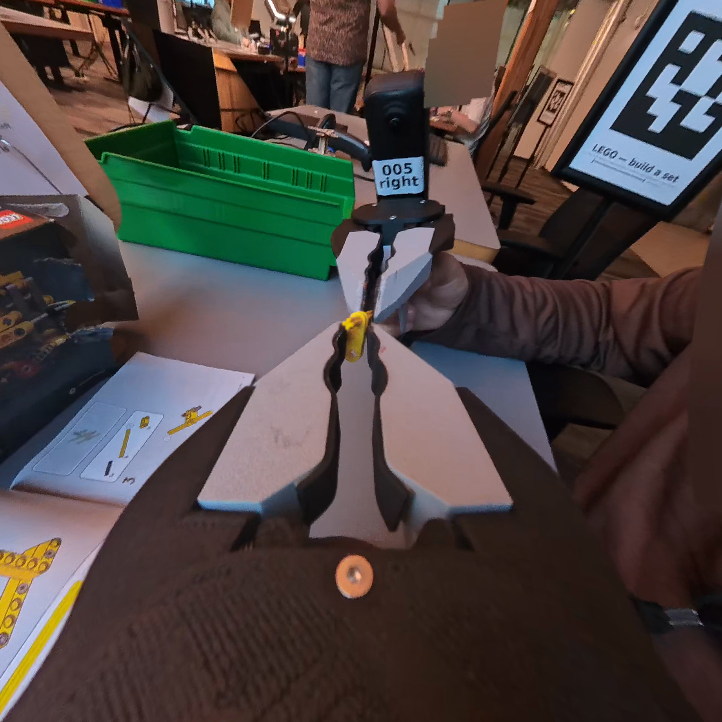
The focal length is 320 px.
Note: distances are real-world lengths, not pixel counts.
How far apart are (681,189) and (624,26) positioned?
6.26m

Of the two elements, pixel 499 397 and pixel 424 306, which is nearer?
pixel 424 306

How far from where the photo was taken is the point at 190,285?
0.35 m

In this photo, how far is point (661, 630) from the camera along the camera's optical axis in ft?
0.64

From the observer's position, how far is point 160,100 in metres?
2.44

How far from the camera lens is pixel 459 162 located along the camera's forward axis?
1093 mm

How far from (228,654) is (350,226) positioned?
0.25 meters

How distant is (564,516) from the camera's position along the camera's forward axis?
0.06m

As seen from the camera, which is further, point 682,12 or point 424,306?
point 682,12

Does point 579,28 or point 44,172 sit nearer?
point 44,172

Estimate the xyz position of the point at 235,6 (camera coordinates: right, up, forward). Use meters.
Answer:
(-0.985, 2.798, 2.437)

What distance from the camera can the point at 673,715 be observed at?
41 mm

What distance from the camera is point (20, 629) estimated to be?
0.12 metres

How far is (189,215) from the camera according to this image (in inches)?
14.14

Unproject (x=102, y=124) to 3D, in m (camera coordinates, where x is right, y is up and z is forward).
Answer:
(-2.220, 2.038, 2.659)

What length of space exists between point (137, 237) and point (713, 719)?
614 millimetres

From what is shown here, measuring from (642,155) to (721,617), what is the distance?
0.72 m

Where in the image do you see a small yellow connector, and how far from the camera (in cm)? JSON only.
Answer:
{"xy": [355, 333], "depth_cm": 14.0}
